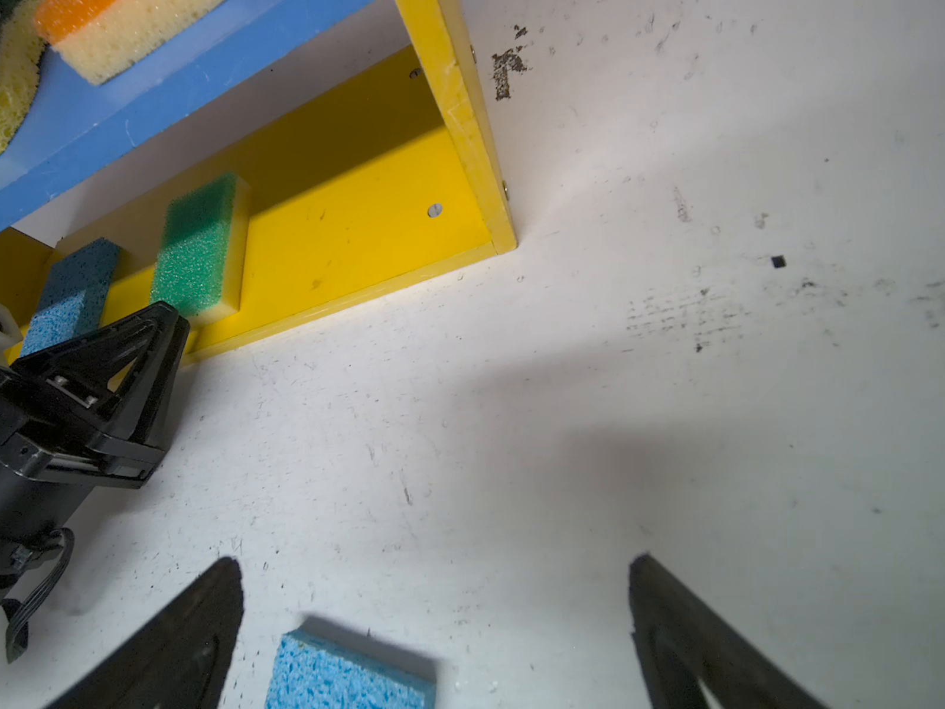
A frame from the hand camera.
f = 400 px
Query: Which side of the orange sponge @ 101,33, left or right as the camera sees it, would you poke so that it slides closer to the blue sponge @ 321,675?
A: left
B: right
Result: A: left
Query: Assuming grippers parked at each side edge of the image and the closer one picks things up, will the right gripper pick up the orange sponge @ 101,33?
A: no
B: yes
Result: A: no
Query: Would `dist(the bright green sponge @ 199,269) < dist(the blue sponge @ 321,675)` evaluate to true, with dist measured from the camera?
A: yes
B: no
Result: B: no
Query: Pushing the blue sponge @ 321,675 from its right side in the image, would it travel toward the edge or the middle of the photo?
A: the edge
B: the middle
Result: A: the edge
